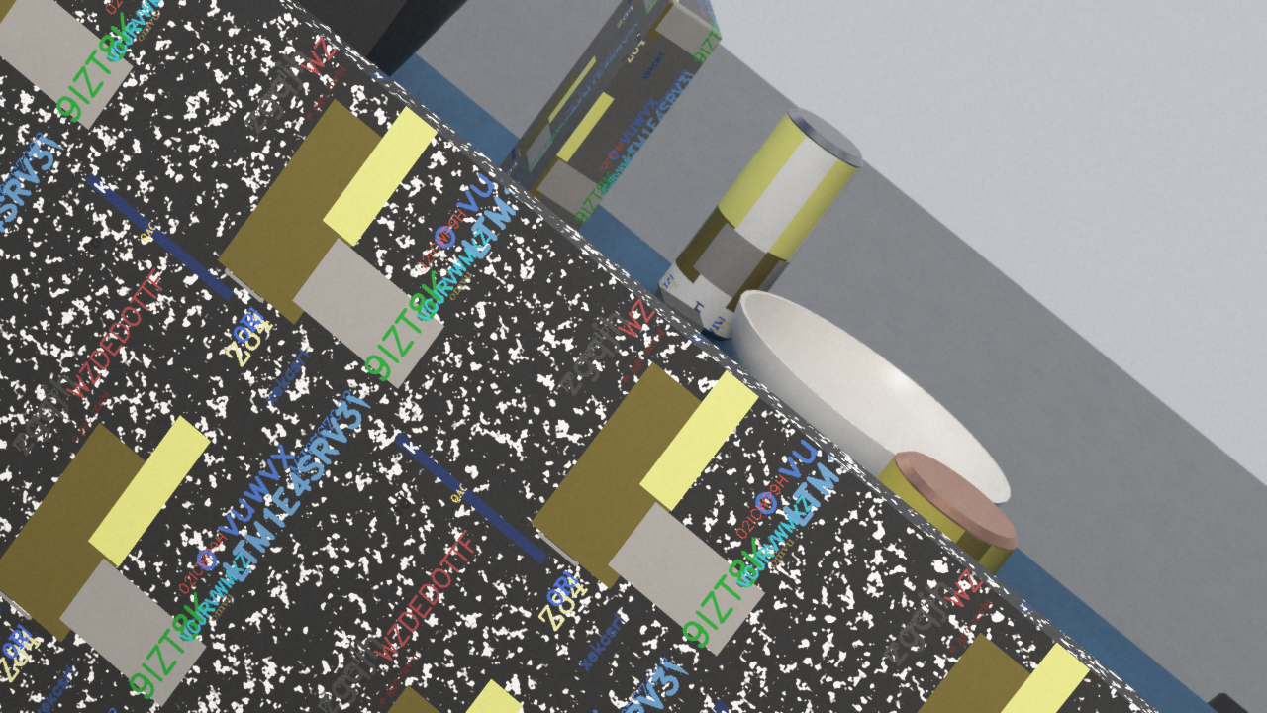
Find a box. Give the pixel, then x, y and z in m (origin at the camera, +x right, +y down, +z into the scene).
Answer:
(612, 103), at (-0.011, -0.134, 2.685)

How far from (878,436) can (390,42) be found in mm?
360

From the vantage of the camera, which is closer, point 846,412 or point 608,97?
point 608,97

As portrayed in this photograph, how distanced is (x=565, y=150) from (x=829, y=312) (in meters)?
3.608

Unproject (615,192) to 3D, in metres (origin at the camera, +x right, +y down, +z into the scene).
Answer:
(-0.022, -0.197, 6.095)

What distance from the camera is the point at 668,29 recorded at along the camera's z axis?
8.771ft

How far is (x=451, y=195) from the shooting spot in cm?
197.3

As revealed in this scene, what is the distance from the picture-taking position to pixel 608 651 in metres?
1.969

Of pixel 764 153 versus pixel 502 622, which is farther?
pixel 764 153

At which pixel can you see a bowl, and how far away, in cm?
[853,391], 290.1 cm

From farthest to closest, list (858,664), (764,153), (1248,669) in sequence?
1. (1248,669)
2. (764,153)
3. (858,664)

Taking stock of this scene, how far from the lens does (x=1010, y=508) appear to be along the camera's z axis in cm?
601.9

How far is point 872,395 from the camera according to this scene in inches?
114.34

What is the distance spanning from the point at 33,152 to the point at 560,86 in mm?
779

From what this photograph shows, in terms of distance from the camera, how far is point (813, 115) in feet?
9.491

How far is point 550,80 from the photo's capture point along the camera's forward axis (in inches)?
251.47

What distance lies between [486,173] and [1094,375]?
508.0 cm

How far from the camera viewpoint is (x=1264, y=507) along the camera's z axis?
6.983 m

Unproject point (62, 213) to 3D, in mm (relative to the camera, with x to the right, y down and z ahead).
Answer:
(-227, -57, 2021)
